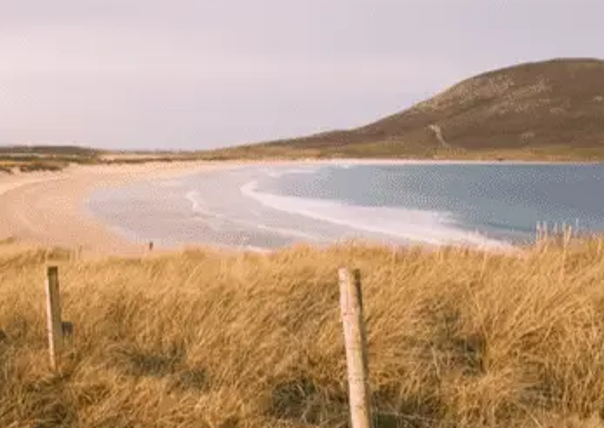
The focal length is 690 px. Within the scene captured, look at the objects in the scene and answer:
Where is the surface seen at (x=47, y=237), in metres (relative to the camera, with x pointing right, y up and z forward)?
(-10.94, -1.03, 28.69)

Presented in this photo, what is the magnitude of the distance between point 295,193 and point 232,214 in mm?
18678

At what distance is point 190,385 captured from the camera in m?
5.17

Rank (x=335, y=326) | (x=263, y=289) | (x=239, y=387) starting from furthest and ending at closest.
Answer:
(x=263, y=289) → (x=335, y=326) → (x=239, y=387)

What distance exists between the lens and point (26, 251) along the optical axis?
16401mm

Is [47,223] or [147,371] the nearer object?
[147,371]

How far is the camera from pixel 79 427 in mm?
4067

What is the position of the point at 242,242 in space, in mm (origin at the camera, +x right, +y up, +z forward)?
(-2485, -1200, 28051)

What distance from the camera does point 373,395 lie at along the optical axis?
211 inches

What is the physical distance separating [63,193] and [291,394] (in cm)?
4694

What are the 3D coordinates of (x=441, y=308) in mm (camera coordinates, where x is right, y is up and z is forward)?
(1397, -975, 7162)

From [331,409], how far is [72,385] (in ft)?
6.20

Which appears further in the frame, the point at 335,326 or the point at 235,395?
the point at 335,326

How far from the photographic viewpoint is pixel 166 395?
4.47m

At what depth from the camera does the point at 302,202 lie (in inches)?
1950

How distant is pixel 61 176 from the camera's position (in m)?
70.2

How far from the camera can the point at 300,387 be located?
5.57 m

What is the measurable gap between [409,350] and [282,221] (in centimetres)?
3073

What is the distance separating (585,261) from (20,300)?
681cm

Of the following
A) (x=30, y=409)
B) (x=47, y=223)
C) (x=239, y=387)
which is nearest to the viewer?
(x=30, y=409)

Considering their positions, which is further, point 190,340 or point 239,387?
point 190,340

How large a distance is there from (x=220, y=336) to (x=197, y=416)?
7.42ft

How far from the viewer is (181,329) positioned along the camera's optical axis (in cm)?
679
